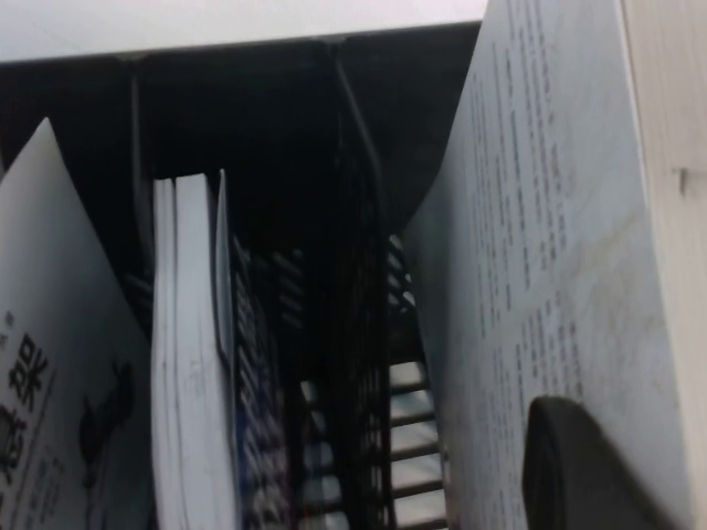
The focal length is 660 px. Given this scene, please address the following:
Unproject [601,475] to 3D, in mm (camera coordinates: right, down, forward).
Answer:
(31, 25, 83)

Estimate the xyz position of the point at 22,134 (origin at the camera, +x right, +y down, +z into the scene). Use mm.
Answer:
(-131, -56, 271)

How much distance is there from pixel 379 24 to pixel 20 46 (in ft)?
0.456

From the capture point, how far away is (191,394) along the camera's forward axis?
19.1 centimetres

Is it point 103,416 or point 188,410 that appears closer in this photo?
point 188,410

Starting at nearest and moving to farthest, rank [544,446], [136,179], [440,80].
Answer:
[544,446]
[136,179]
[440,80]

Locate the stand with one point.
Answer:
(354, 364)

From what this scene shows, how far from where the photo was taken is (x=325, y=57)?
0.276m

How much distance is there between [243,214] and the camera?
33.9cm

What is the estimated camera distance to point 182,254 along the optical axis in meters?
0.226

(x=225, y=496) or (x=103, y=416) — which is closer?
(x=225, y=496)

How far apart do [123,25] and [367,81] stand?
0.328 ft

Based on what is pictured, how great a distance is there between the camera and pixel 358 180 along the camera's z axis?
0.907 feet

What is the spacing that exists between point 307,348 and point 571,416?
0.339 meters

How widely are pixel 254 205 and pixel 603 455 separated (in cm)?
26.5

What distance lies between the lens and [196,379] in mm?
194

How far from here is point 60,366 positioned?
0.831 ft

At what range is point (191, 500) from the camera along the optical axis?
0.556 ft

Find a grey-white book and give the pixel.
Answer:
(552, 221)
